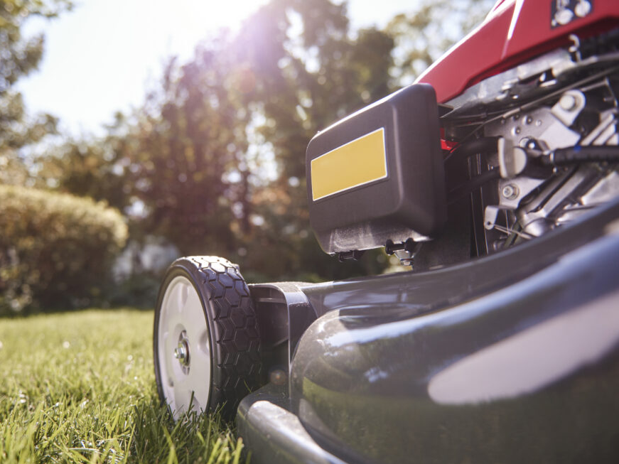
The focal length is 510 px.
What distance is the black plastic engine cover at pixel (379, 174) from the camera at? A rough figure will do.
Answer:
Approx. 47 cm.
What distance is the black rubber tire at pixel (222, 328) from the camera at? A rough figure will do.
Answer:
Approx. 57 cm.
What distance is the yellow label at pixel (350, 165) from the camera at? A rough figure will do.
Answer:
Approx. 51 cm.
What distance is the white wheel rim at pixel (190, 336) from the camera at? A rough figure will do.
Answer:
Approx. 66 cm.
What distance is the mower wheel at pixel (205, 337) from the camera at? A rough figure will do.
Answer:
Approx. 64 cm.
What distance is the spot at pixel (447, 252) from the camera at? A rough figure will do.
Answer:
Approx. 58 cm.
